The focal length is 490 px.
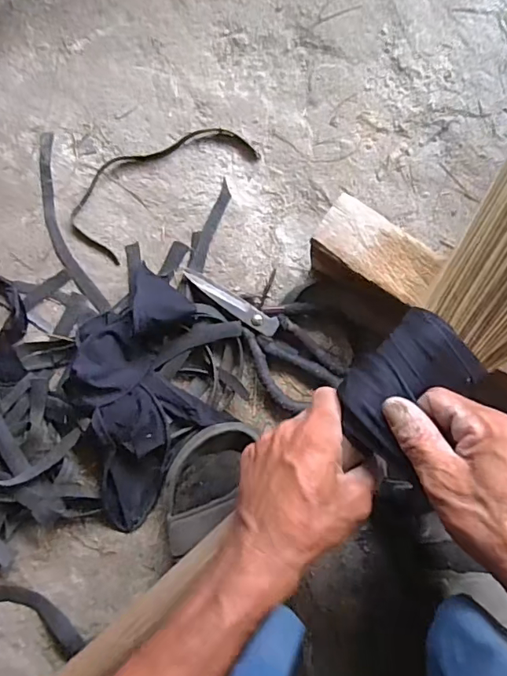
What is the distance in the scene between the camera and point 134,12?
558 mm

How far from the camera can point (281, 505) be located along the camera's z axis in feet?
1.100

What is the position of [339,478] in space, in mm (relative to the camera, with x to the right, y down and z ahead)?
(62, 101, 353)

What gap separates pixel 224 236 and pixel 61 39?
0.314 metres

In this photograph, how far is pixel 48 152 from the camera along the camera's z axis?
1.834 feet

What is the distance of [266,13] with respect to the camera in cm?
53.6

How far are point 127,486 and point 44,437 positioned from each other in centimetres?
10.7

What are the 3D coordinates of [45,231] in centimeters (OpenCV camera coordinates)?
(-23.5, -12.1, 55.3)

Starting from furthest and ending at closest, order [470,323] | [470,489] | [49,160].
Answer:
[49,160]
[470,323]
[470,489]

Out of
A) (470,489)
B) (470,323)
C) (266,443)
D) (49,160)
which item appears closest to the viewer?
(470,489)

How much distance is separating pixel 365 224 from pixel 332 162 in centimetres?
12.3

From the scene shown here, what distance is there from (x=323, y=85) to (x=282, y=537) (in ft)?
1.485

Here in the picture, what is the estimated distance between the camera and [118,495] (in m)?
0.502

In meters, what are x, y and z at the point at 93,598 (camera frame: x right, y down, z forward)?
(-0.167, 0.271, 0.512)

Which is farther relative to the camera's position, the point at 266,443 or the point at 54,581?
the point at 54,581

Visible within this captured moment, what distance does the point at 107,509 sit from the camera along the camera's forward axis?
1.666 ft

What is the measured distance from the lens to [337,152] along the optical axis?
51.4 centimetres

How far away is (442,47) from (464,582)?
0.503 m

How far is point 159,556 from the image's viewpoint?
1.638 ft

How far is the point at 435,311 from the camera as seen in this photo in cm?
35.0

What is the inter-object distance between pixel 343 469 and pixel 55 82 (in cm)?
53.6

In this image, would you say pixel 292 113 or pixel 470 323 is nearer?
pixel 470 323

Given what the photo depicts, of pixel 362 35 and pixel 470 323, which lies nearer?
pixel 470 323
